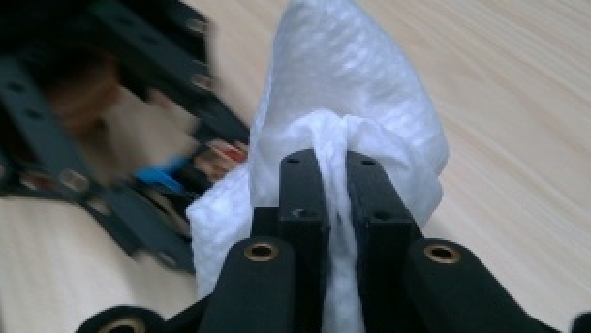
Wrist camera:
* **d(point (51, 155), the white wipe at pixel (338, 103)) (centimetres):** 8
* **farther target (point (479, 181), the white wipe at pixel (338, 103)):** point (479, 181)
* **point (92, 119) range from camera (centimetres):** 19
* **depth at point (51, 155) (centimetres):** 12
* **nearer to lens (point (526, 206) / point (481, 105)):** point (526, 206)
